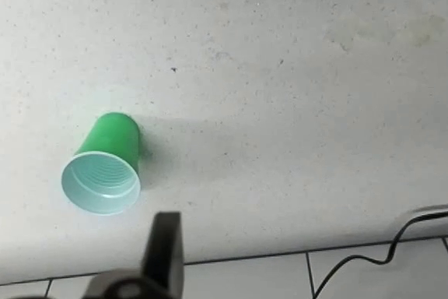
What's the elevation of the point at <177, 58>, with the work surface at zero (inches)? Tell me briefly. The point at <177, 58> is 0.0 inches above the work surface.
